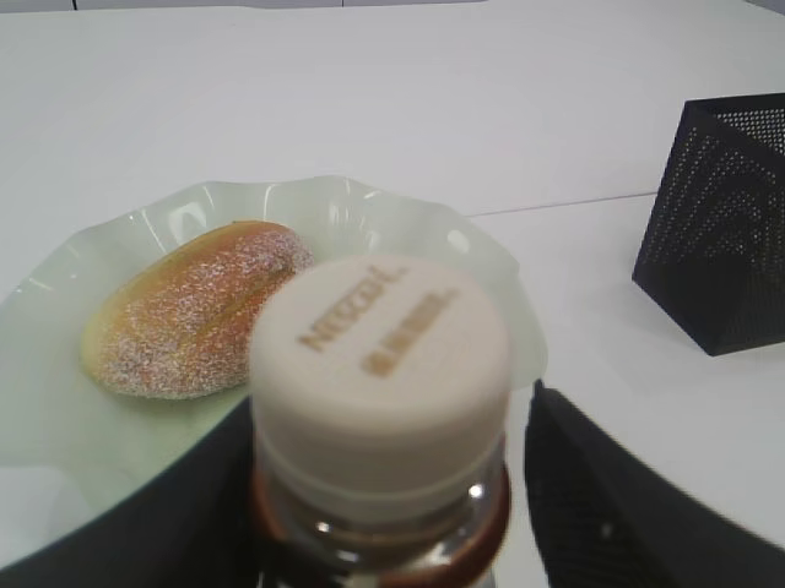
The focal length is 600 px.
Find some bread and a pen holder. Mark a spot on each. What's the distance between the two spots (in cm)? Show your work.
Bread: pixel (169, 333), depth ≈ 24.3 cm
Pen holder: pixel (709, 263), depth ≈ 30.3 cm
Gap across the image ≈ 24.9 cm
Depth gap = 30.3 - 24.3 = 6.0 cm
Total distance = √(gap across the image² + depth gap²) = √(24.9² + 6.0²) = 25.6 cm
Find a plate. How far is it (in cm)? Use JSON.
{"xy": [107, 441], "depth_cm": 23.4}
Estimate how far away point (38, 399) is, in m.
0.225
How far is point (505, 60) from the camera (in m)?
0.693
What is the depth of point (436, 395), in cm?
6.2
